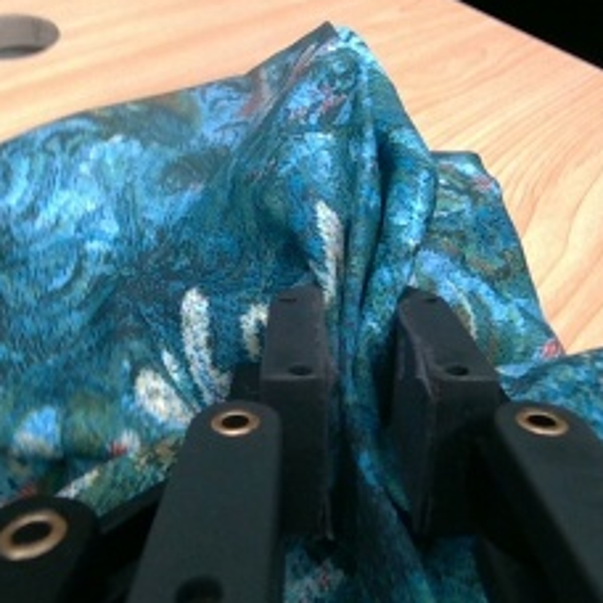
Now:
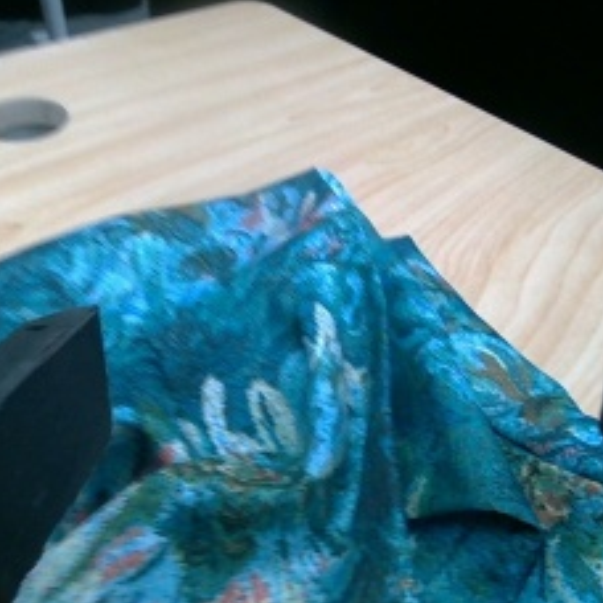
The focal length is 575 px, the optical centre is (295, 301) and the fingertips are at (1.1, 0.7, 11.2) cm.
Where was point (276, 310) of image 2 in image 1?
[265, 217]
